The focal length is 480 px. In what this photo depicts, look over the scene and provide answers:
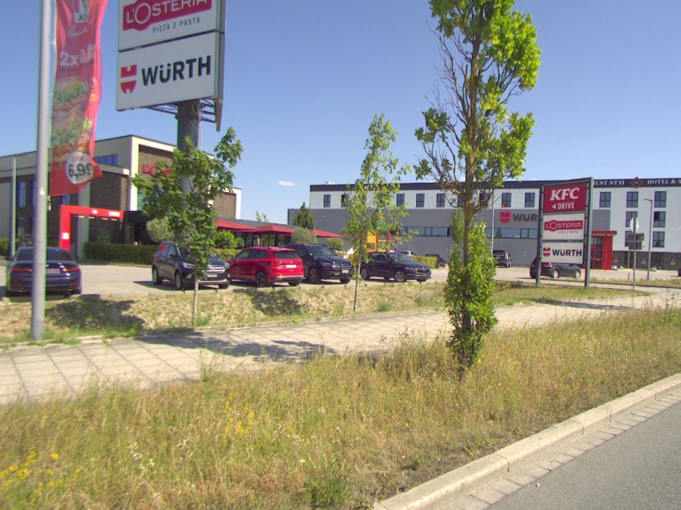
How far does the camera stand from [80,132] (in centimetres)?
921

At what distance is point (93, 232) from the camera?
3726 centimetres

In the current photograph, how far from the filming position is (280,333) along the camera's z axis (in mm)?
7936

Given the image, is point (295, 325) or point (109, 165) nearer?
point (295, 325)

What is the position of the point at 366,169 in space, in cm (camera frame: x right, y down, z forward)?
(83, -258, 1510)

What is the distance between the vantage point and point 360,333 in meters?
8.21

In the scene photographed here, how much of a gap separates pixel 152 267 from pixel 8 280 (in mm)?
6192

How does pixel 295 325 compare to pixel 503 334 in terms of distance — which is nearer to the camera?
pixel 503 334

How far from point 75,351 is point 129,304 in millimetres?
8653

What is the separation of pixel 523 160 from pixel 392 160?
11155 millimetres

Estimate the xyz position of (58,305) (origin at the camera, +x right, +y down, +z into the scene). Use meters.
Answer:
(-7.71, 1.34, 13.76)

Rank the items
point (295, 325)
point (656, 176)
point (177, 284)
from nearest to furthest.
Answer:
point (295, 325) < point (177, 284) < point (656, 176)

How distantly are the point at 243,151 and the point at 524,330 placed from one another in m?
8.06

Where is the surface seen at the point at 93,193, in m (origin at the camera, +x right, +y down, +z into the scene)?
(-18.39, -4.39, 37.27)

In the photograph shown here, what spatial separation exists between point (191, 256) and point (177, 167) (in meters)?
2.14

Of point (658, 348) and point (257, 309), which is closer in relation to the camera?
point (658, 348)

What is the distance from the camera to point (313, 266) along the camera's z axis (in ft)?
71.6

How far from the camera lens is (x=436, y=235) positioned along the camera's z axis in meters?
60.3

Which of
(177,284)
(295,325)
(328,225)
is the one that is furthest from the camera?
(328,225)

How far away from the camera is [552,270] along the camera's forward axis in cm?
2946

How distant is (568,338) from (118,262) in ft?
101

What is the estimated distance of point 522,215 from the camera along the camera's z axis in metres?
55.6

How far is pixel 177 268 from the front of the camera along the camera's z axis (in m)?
17.4
